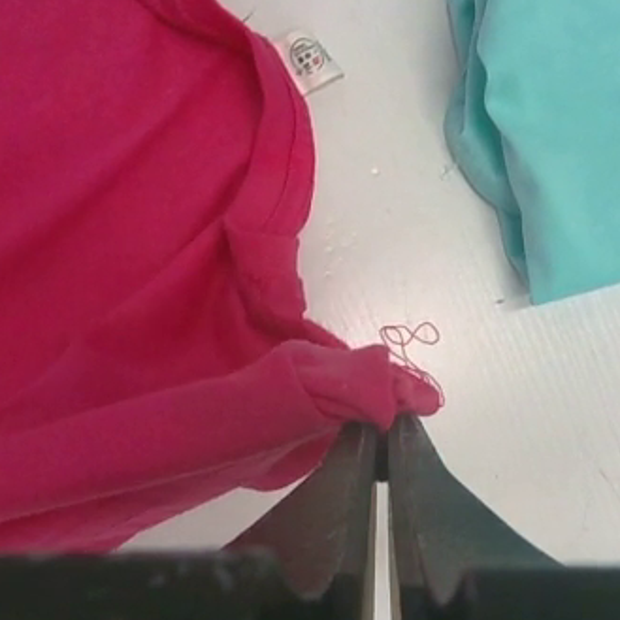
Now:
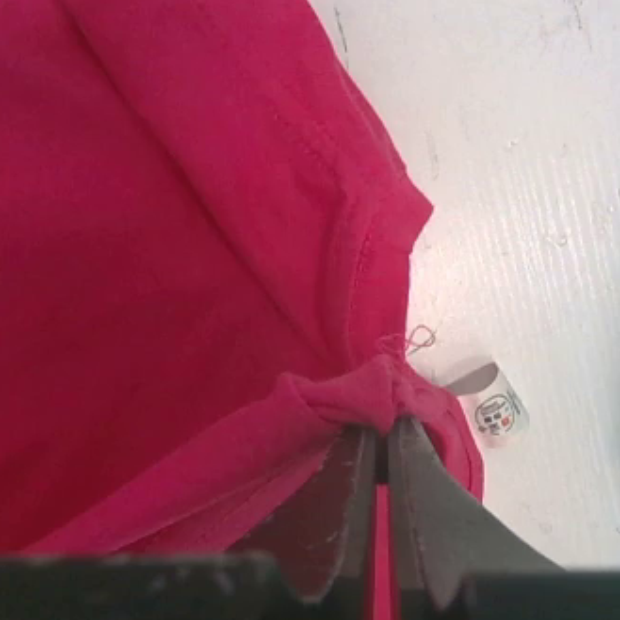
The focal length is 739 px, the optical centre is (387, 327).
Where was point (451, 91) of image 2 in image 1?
out of view
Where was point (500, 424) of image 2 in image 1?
[311, 63]
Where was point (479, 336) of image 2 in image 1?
[291, 11]
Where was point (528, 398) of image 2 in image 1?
[340, 62]
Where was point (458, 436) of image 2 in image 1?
[272, 66]
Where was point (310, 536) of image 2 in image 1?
on the gripper
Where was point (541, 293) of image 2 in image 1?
out of view
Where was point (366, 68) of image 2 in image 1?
out of view
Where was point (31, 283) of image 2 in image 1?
out of view
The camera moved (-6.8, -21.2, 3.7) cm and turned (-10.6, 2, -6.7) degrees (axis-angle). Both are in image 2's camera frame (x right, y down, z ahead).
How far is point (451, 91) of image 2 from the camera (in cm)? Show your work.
Same point in image 1: out of view, so can't triangulate
Depth ≈ 25.4 cm
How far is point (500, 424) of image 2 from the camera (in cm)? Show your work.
Same point in image 1: (311, 63)
Lens distortion: small
Corrected for the turn = (311, 63) rotated by (10.6, -2, 6.7) degrees = (320, -115)
Disparity in y = -115 - 424 = -539 px
Pixels from centre = -115 - 327 = -442 px
Depth = (focal length × move down - pixels from centre × move ahead) / disparity = (739 × (-21.2) - (-442) × 3.7) / (-539) = (-15666.8 - (-1635.4)) / (-539) = -14031.4 / (-539) = 26.0 cm
